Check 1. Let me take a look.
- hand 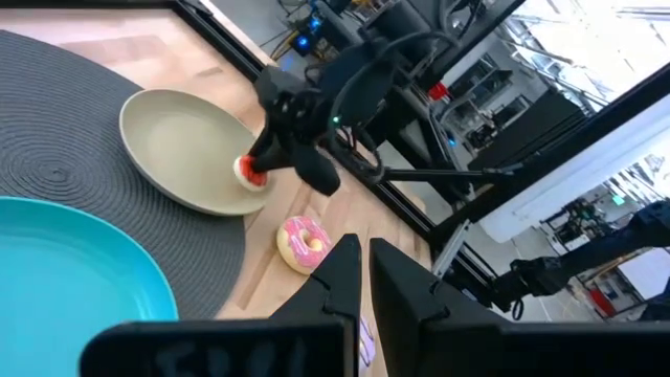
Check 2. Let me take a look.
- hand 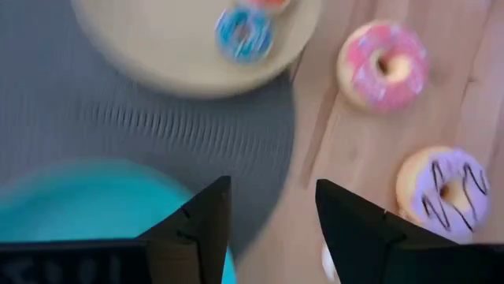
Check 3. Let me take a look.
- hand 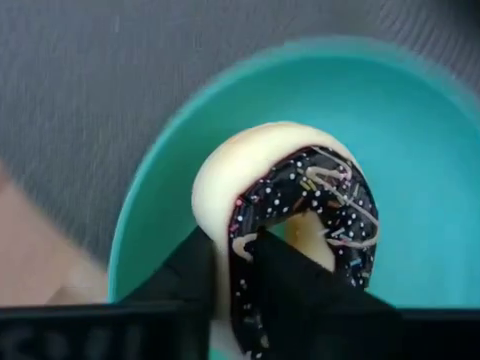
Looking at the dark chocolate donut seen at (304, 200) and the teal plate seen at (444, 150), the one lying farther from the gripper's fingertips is the teal plate.
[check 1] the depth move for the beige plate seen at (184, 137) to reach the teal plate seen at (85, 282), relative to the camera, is closer
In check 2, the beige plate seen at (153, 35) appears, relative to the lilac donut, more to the left.
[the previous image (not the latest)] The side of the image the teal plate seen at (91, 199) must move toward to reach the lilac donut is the right.
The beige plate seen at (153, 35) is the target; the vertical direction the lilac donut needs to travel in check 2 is up.
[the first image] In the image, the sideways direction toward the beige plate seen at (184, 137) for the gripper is left.
